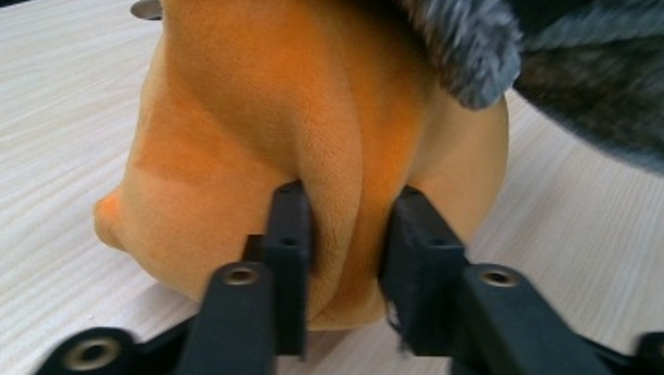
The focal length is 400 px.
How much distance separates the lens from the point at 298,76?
4.25 inches

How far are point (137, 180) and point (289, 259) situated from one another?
63mm

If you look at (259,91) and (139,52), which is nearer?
(259,91)

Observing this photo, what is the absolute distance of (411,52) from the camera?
94 millimetres

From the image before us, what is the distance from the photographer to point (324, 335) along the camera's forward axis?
157 millimetres

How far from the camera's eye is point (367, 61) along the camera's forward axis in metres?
0.09

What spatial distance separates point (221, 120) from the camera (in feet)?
0.32

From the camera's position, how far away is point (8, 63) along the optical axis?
26.6 centimetres

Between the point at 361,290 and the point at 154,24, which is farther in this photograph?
the point at 154,24

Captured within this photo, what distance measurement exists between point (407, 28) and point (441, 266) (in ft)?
0.18

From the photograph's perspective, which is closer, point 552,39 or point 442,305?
point 442,305

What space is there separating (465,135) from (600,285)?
123 millimetres

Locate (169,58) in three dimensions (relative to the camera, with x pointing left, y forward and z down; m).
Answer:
(0.047, 0.114, -0.037)

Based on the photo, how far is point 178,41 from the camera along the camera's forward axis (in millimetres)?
109

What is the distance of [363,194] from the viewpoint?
95 millimetres

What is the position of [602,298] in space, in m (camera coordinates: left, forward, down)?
(-0.119, 0.182, 0.049)

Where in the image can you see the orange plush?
[289, 93]

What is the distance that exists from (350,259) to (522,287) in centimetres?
4.1
